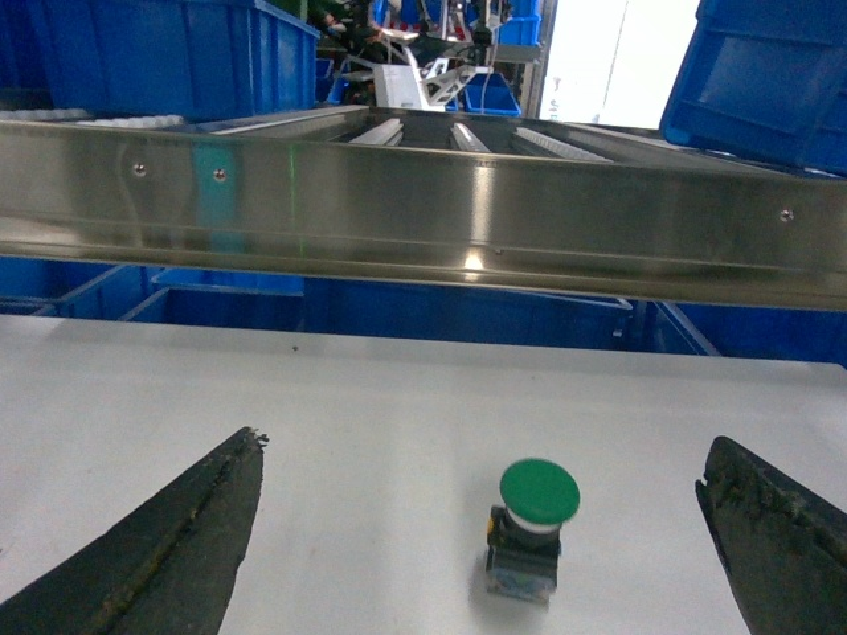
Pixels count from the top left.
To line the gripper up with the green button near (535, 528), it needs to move 3.8 cm to the right.
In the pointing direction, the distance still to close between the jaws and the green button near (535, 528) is 9.3 cm.
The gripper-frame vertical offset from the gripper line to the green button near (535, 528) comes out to 13.7 cm down.
